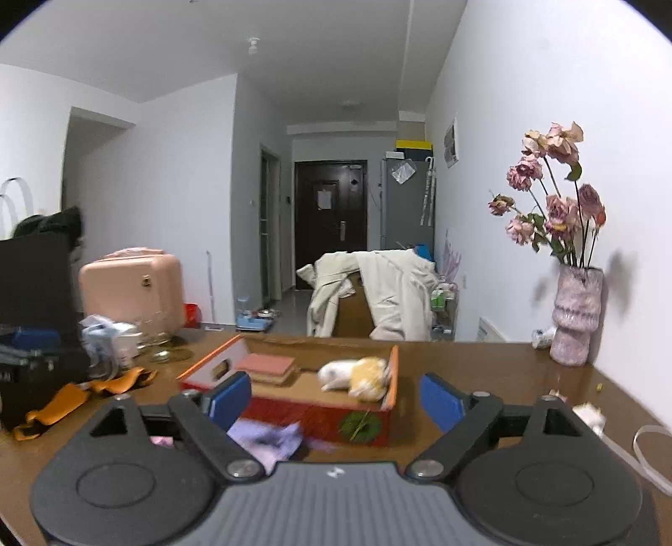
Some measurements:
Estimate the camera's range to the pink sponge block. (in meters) 0.59m
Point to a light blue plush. There isn't a light blue plush in this view.
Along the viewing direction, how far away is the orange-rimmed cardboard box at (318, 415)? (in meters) 0.39m
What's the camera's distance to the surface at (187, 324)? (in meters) 2.84m
